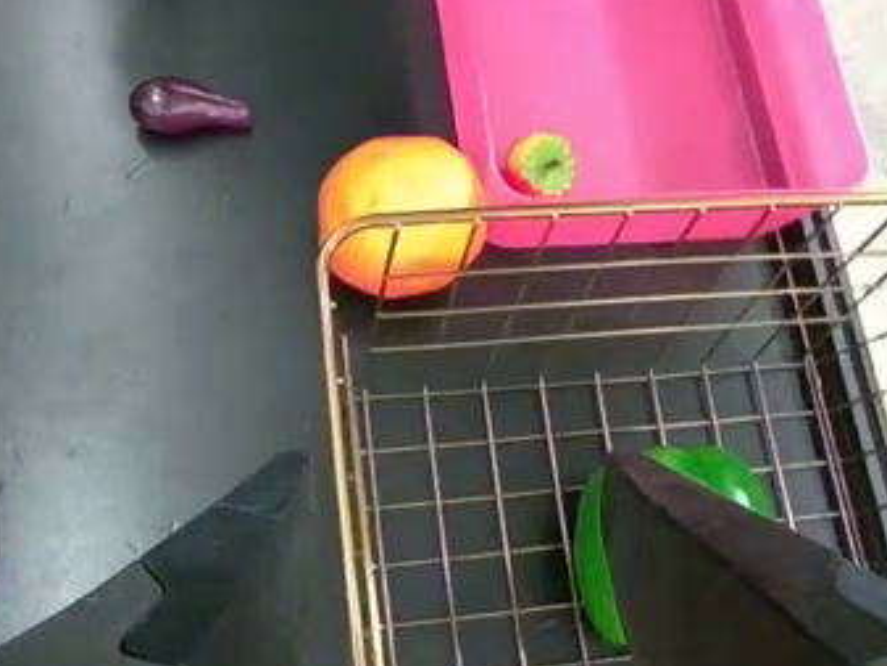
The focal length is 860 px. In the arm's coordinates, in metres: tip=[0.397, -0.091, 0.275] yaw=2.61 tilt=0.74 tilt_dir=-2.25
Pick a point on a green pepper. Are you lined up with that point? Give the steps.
Green pepper: pixel (727, 467)
Going straight down, the gripper lands at: (365, 602)
Gap right in the picture ~ 0.152 m
Gap up in the picture ~ 0.061 m
Picture right, in the arm's axes = (cos(yaw), sin(yaw)) = (cos(2.61), sin(2.61)) = (-0.862, 0.507)
Picture up, in the arm's axes = (-sin(yaw), cos(yaw)) = (-0.507, -0.862)
Move = gap right * picture right + gap up * picture up = 0.152 * (-0.862, 0.507) + 0.061 * (-0.507, -0.862) = (-0.162, 0.024) m
Goal = tip + move = (0.397, -0.091) + (-0.162, 0.024) = (0.235, -0.067) m
Length of the move = sqrt((-0.162)**2 + 0.024**2) = 0.164 m
Lined up (within 0.02 m)? 0.164 >= 0.02, so no
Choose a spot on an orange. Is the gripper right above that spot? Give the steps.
Orange: pixel (406, 175)
Going straight down, the gripper lands at: (365, 602)
Gap right in the picture ~ 0.019 m
Gap up in the picture ~ 0.176 m
Picture right, in the arm's axes = (cos(yaw), sin(yaw)) = (cos(2.61), sin(2.61)) = (-0.862, 0.507)
Picture up, in the arm's axes = (-sin(yaw), cos(yaw)) = (-0.507, -0.862)
Move = gap right * picture right + gap up * picture up = 0.019 * (-0.862, 0.507) + 0.176 * (-0.507, -0.862) = (-0.106, -0.142) m
Goal = tip + move = (0.397, -0.091) + (-0.106, -0.142) = (0.291, -0.233) m
Length of the move = sqrt((-0.106)**2 + (-0.142)**2) = 0.177 m
Lined up (within 0.02 m)? 0.177 >= 0.02, so no
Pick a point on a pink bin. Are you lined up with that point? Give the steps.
Pink bin: pixel (633, 27)
Going straight down, the gripper lands at: (365, 602)
Gap right in the picture ~ 0.158 m
Gap up in the picture ~ 0.325 m
Picture right, in the arm's axes = (cos(yaw), sin(yaw)) = (cos(2.61), sin(2.61)) = (-0.862, 0.507)
Picture up, in the arm's axes = (-sin(yaw), cos(yaw)) = (-0.507, -0.862)
Move = gap right * picture right + gap up * picture up = 0.158 * (-0.862, 0.507) + 0.325 * (-0.507, -0.862) = (-0.301, -0.200) m
Goal = tip + move = (0.397, -0.091) + (-0.301, -0.200) = (0.096, -0.291) m
Length of the move = sqrt((-0.301)**2 + (-0.200)**2) = 0.361 m
Lined up (within 0.02 m)? 0.361 >= 0.02, so no
